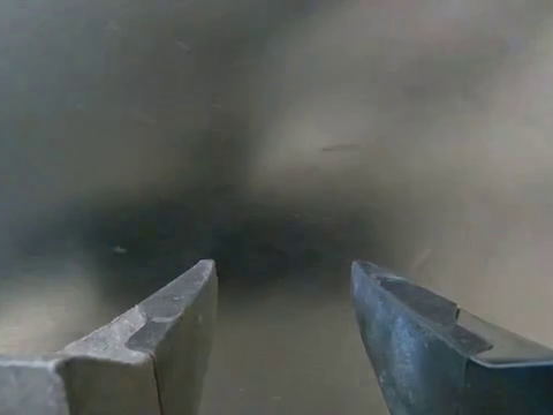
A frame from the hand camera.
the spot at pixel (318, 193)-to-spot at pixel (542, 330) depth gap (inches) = 0.9
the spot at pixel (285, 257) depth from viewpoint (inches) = 4.8
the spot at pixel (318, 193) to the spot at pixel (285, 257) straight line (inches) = 0.9
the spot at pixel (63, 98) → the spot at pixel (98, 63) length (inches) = 0.6
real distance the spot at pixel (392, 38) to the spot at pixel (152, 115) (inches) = 3.0
